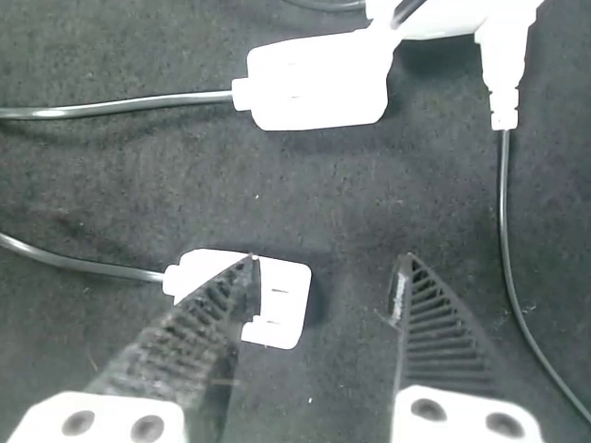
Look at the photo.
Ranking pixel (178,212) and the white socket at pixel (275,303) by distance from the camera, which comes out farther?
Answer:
pixel (178,212)
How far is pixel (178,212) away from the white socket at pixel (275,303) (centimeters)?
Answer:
5.8 centimeters
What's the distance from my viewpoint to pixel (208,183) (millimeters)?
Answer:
172 millimeters
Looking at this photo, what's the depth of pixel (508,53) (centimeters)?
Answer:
14.7 centimeters
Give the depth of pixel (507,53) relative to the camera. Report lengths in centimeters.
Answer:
14.7 centimeters
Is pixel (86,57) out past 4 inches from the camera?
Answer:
yes
